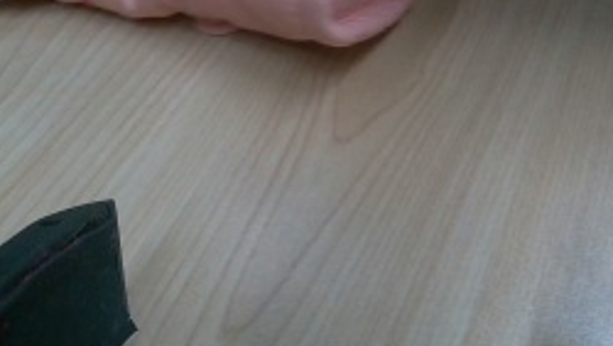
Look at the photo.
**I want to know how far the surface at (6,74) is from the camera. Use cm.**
Roughly 18.3cm from the viewpoint.

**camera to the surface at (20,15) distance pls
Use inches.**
It's about 8.0in away.

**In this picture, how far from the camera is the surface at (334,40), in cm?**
15.1cm from the camera.

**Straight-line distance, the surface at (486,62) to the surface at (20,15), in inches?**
It's about 6.6in.

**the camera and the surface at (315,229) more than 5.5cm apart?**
yep

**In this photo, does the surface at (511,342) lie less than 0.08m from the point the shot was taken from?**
nope

